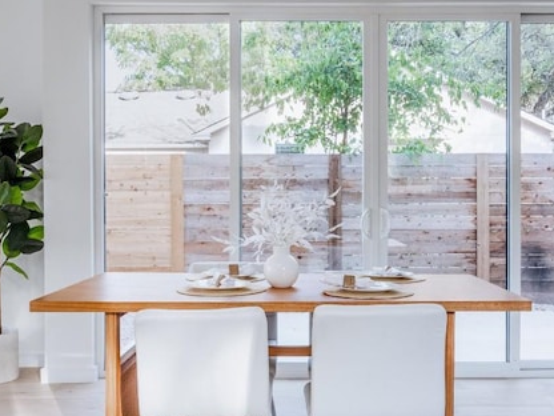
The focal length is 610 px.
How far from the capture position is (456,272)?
13.0 feet

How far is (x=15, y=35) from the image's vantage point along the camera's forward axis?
403cm

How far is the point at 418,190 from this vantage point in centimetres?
392

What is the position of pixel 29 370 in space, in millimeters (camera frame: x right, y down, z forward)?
(-1628, 1066, 3960)

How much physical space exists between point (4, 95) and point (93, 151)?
0.79 meters

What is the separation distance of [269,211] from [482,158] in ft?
6.50

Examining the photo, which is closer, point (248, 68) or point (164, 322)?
point (164, 322)

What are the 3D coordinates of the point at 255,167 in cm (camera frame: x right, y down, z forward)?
(-14, -26, 391)

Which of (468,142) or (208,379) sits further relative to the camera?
(468,142)

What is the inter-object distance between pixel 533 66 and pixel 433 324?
256 centimetres

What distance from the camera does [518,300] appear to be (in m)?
2.20

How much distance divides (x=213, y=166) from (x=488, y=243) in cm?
183

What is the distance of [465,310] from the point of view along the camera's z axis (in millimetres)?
2205

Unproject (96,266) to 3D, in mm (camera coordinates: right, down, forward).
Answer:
(-1157, 372, 3872)

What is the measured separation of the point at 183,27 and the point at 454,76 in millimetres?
1762

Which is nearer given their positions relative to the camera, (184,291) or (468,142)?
(184,291)

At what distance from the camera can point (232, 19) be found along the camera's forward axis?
3872mm

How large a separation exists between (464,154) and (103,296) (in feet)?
8.45

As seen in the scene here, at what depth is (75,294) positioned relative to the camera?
7.63 feet

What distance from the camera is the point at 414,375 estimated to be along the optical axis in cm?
206

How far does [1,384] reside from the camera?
365 cm
